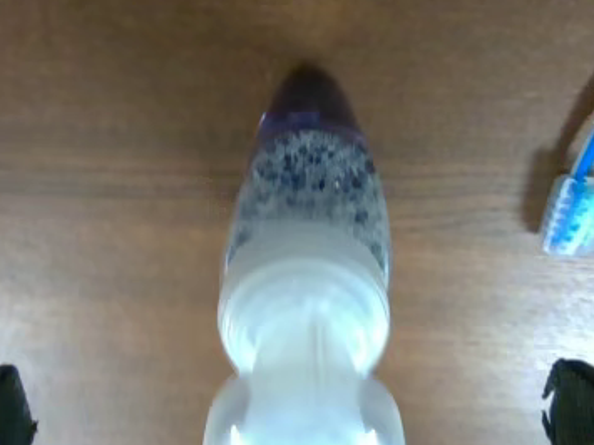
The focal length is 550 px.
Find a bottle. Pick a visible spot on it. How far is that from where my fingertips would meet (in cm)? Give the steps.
Where the fingertips would meet: at (290, 393), depth ≈ 9.5 cm
Bottle: at (302, 432), depth ≈ 9.1 cm
Forward = object depth - fingertip depth = 9.1 - 9.5 = -0.4 cm
Right of the fingertips ≈ 0.2 cm
Down from the fingertips ≈ 0.5 cm
Total distance = √(forward² + right² + down²) = √((-0.4)² + 0.2² + 0.5²) = 0.7 cm
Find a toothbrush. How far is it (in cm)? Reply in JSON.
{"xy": [581, 196], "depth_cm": 23.4}
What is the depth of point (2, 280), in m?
0.269
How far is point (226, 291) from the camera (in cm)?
12.4
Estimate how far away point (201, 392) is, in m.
0.292
